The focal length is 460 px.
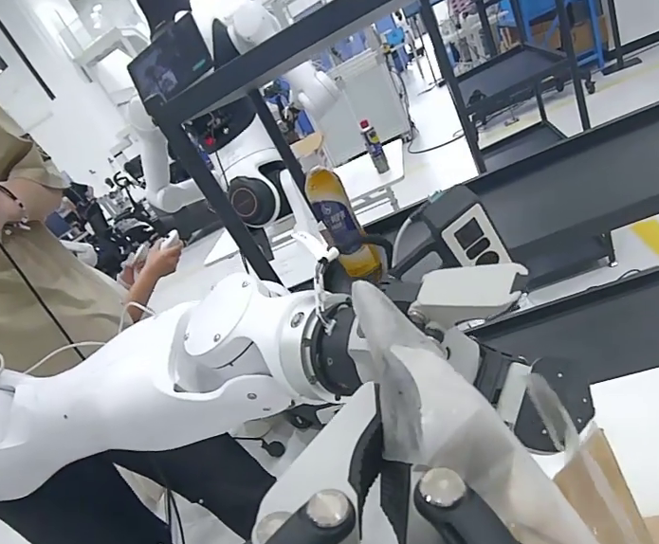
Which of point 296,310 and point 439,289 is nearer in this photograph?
point 439,289

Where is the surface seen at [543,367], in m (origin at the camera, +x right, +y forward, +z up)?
(0.122, 0.243, -0.055)

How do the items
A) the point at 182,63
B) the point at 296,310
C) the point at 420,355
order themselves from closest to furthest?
the point at 420,355, the point at 296,310, the point at 182,63

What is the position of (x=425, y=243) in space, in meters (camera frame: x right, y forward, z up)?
(0.056, 0.274, 0.015)

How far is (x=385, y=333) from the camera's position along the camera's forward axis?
0.394 feet

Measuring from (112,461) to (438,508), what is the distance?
2.713 ft

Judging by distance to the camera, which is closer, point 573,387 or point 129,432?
point 573,387

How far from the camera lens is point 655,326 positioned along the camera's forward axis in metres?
0.752

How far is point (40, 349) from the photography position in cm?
68.6

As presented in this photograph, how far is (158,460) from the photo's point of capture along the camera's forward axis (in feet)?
2.585

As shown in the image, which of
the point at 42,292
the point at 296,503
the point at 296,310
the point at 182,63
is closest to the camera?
the point at 296,503

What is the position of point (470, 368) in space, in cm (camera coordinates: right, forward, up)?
(7.8, 24.4, -5.5)

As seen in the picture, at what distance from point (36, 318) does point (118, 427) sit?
408 millimetres

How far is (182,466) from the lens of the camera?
0.812m

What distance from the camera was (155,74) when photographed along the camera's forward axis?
127.6 centimetres

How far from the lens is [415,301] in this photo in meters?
0.200

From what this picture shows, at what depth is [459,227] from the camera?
28.0cm

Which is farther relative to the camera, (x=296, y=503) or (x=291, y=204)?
(x=291, y=204)

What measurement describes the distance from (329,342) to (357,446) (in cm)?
17.5

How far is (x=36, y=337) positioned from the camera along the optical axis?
68.9 cm

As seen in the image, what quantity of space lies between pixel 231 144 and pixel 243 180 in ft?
0.394

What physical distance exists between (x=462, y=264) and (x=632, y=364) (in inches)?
24.64

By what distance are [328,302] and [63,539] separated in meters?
0.671
